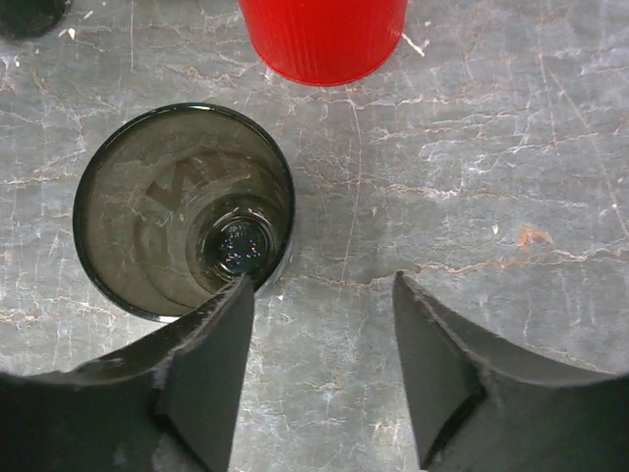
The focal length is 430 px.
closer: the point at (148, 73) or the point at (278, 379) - The point at (278, 379).
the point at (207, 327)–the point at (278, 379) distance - 15.9 centimeters.
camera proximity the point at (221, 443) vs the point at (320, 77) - The point at (221, 443).
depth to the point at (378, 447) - 23.2 centimeters.
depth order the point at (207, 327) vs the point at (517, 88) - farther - The point at (517, 88).
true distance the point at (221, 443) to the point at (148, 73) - 26.0 centimeters.
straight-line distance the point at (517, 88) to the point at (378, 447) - 23.4 centimeters.
